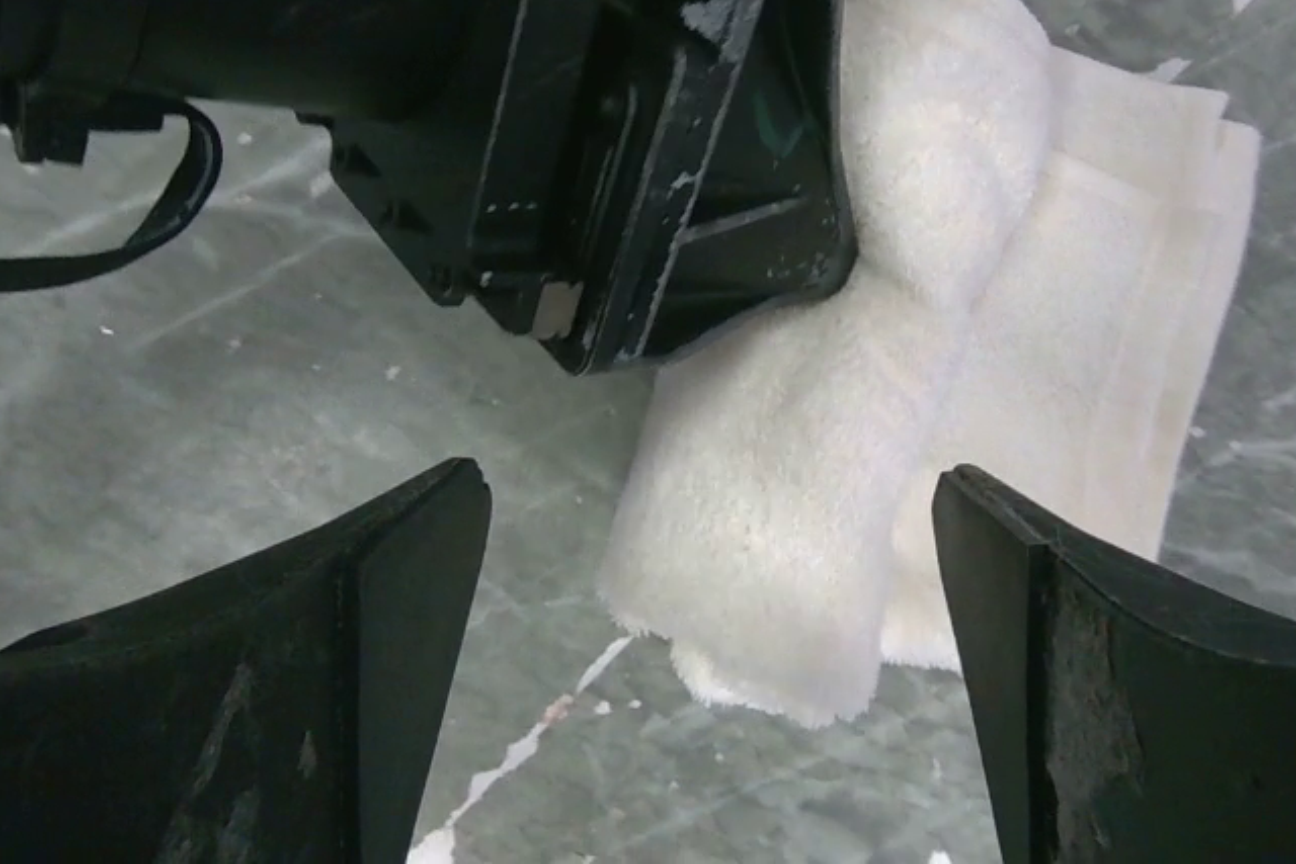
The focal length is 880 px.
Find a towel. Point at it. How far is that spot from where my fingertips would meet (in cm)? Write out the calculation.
Where the fingertips would meet: at (708, 485), depth ≈ 14.9 cm
Towel: at (1003, 353), depth ≈ 22.6 cm
Forward = object depth - fingertip depth = 22.6 - 14.9 = 7.7 cm
Right of the fingertips ≈ 7.3 cm
Down from the fingertips ≈ -2.4 cm
Distance = √(forward² + right² + down²) = √(7.7² + 7.3² + (-2.4)²) = 10.9 cm
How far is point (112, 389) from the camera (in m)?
0.214
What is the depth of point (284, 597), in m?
0.086
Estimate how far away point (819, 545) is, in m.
0.177
